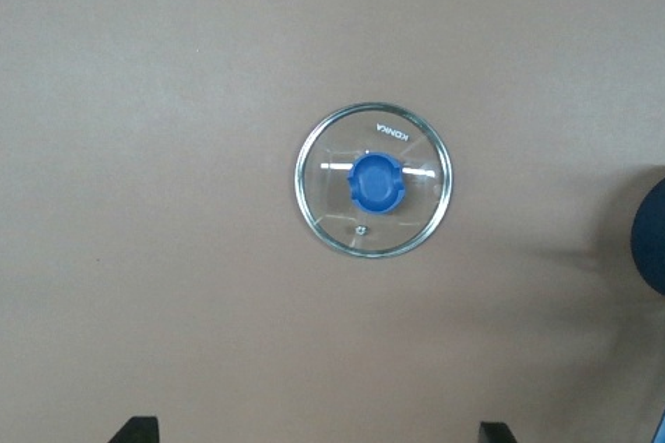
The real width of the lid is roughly 7 inches.
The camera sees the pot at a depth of 22 inches.
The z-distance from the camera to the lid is 21 inches.
